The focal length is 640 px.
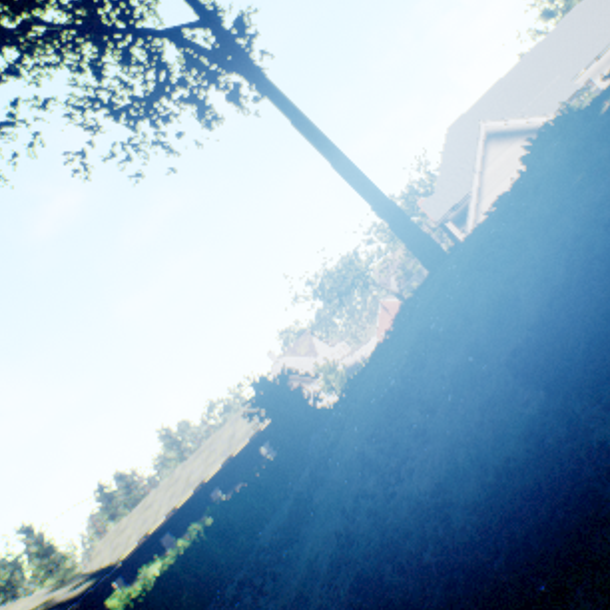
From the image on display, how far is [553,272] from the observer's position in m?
6.98

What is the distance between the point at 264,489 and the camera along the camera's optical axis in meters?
25.3

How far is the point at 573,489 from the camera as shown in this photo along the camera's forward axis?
4.77 m

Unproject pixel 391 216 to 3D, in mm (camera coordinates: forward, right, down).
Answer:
(18397, 2566, -2651)

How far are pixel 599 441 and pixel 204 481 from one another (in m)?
45.9

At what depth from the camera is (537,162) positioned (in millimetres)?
9998

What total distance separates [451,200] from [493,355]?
29.5 meters

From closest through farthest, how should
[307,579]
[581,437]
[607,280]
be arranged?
[581,437] < [607,280] < [307,579]

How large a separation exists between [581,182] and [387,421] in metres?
4.11

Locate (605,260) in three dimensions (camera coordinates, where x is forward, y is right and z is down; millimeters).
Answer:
(6013, 2921, -445)

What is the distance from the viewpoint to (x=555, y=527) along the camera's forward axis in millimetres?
4648

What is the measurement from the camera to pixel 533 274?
7463 mm

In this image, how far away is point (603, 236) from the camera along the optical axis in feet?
20.8

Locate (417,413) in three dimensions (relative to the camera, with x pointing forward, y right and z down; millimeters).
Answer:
(8407, 1461, 1328)

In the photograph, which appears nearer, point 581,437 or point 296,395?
point 581,437

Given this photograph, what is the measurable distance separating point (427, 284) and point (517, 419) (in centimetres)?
829

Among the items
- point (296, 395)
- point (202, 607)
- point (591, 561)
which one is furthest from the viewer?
point (296, 395)

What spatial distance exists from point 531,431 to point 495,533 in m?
0.88

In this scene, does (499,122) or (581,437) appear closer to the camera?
(581,437)

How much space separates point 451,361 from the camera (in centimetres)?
827

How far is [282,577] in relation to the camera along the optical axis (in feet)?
32.2

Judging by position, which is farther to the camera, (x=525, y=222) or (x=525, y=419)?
(x=525, y=222)

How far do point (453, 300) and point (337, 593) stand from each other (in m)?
4.42
